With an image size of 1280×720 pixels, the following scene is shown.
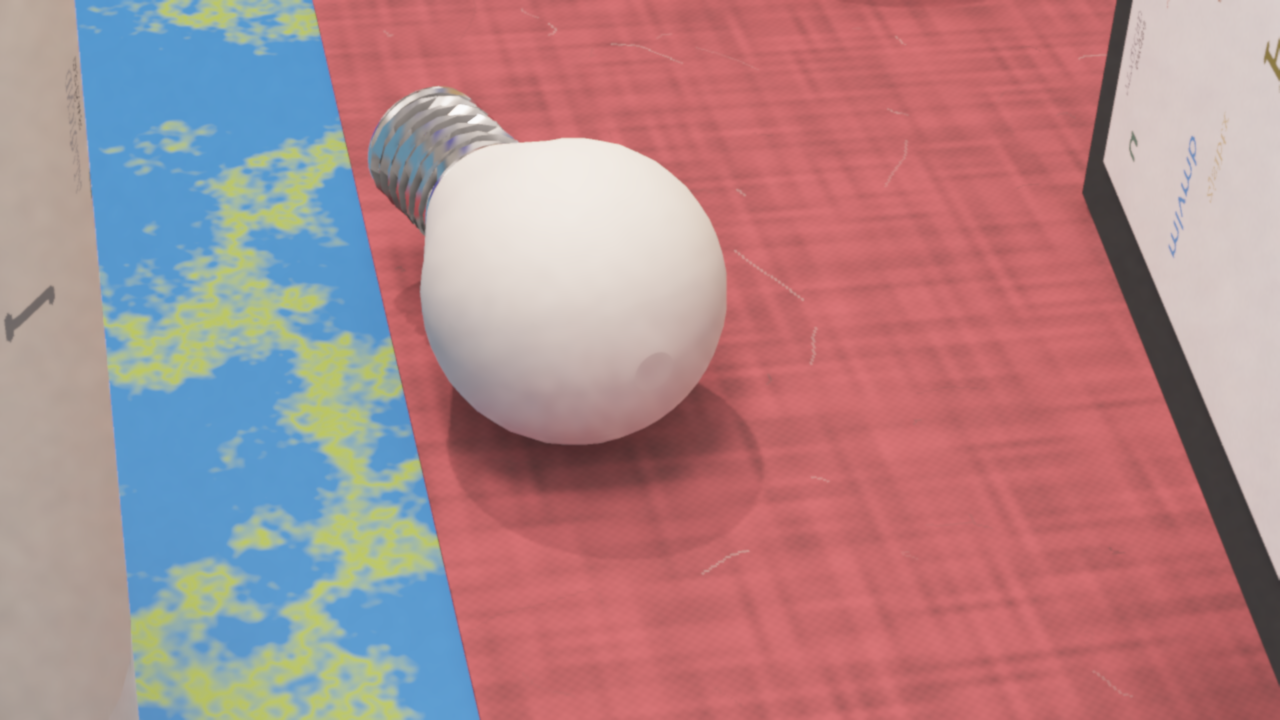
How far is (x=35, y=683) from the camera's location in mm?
327

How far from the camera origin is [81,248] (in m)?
0.312

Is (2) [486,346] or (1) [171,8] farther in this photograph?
(1) [171,8]

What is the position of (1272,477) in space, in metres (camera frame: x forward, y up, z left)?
(0.291, -0.013, -0.072)

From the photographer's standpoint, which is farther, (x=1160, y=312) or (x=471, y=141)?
(x=471, y=141)

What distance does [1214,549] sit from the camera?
45.2 centimetres

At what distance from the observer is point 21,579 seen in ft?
1.037

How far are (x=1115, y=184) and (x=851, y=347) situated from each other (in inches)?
5.74

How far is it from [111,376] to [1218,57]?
0.244 metres

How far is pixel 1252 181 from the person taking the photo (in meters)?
0.297

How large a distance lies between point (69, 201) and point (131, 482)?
0.157 m

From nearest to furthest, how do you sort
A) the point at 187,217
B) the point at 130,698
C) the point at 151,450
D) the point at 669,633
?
the point at 130,698 → the point at 669,633 → the point at 151,450 → the point at 187,217

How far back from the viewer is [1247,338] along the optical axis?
0.982ft

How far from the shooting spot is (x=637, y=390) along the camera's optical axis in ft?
1.447

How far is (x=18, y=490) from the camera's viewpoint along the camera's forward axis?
0.309 m

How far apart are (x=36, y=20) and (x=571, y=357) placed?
0.536 ft

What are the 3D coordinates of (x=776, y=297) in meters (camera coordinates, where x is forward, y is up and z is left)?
(0.510, 0.013, -0.027)
